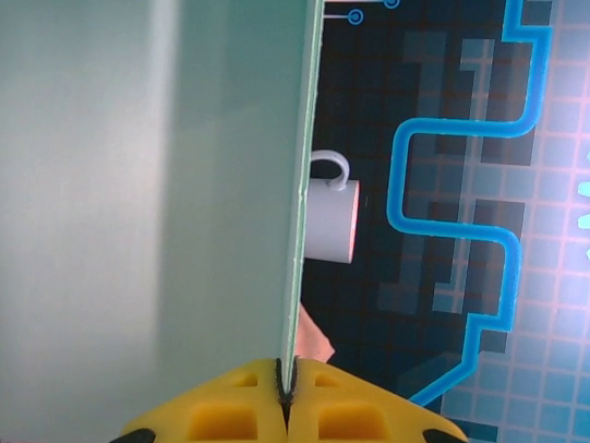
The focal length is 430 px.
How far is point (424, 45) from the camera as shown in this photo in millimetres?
483

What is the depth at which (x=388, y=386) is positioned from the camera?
522 millimetres

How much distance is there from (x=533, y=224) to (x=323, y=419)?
0.49m

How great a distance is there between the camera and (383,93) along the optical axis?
494 mm

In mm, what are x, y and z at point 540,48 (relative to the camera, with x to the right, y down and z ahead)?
(264, -186, 466)

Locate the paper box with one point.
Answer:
[116, 175]

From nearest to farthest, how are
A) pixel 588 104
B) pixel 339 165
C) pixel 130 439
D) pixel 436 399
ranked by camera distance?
1. pixel 130 439
2. pixel 339 165
3. pixel 588 104
4. pixel 436 399

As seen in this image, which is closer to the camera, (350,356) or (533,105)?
(533,105)

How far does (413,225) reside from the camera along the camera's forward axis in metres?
0.50

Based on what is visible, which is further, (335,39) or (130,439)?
(335,39)

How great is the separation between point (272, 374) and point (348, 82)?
1.523ft

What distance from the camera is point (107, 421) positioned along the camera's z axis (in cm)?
10.8

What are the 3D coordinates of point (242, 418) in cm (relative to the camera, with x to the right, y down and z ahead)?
(-0.9, 3.2, 7.0)

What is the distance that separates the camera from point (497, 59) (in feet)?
1.55

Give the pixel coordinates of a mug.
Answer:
(328, 224)

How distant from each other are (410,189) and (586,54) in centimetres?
22.8

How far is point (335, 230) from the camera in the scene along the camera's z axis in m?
0.39

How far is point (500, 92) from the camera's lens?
0.48 m

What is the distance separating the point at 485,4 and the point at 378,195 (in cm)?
23.7
